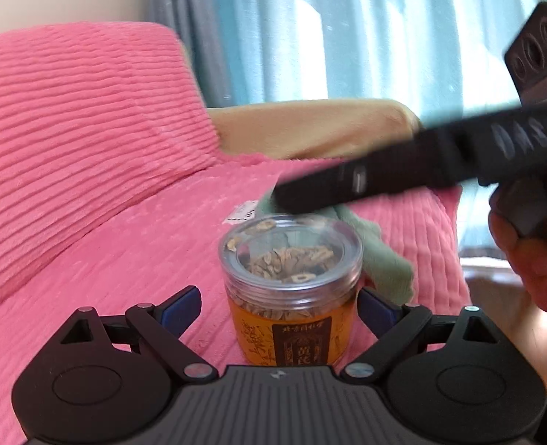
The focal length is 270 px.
So how far away from us is the pink sofa seat at (132,266) in this picture? Use meters. -> The pink sofa seat at (132,266) sits 0.312 meters from the camera.
Guess how far the beige armrest at (309,130) is from the lens. Use meters. -> Relative to the camera, the beige armrest at (309,130) sits at a depth of 0.670 meters.
